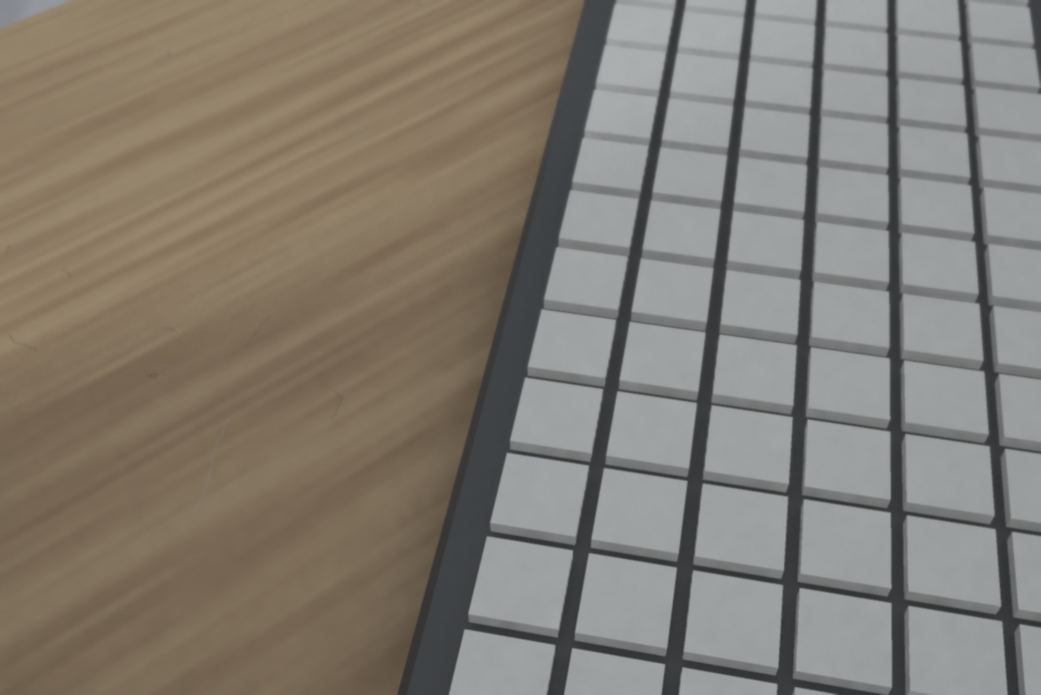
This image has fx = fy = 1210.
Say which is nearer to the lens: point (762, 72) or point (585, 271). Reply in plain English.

Point (585, 271).

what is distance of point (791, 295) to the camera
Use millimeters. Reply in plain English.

Roughly 260 mm.

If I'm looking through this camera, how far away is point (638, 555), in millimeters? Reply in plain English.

223 mm from the camera.

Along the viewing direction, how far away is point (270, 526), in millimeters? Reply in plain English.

243 mm from the camera.

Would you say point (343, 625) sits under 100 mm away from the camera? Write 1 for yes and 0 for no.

0

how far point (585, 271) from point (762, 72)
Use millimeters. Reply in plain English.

Roughly 85 mm in a straight line.

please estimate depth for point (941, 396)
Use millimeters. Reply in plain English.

Maybe 243 mm.

